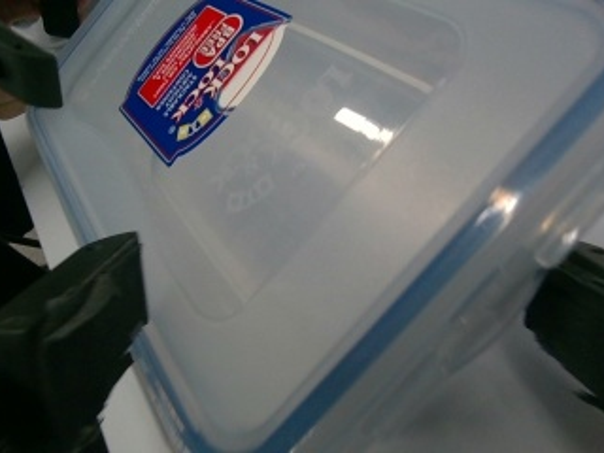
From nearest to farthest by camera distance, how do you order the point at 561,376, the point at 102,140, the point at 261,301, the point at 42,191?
the point at 261,301 → the point at 561,376 → the point at 102,140 → the point at 42,191

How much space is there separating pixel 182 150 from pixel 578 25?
0.09 meters

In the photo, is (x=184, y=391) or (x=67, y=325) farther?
(x=184, y=391)

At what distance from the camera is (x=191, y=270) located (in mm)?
95

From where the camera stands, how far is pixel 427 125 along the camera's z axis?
0.08 meters

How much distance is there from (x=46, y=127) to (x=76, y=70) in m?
0.03

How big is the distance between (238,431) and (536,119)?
0.08 m

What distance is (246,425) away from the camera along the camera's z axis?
0.08 metres

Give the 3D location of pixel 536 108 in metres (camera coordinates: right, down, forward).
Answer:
(0.041, -0.021, 0.071)

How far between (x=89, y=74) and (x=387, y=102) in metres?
0.12

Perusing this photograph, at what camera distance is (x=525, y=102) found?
0.07 meters

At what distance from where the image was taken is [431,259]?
71 millimetres

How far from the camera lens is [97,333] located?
0.07 m

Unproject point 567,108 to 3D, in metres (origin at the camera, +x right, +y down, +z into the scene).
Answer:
(0.045, -0.020, 0.069)

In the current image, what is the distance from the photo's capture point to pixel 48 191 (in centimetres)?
27.3

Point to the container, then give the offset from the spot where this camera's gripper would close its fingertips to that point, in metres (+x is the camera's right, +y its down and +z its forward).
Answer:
[353,189], offset (0.002, -0.014, -0.030)

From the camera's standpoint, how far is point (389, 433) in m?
0.13

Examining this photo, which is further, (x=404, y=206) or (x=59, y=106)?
(x=59, y=106)
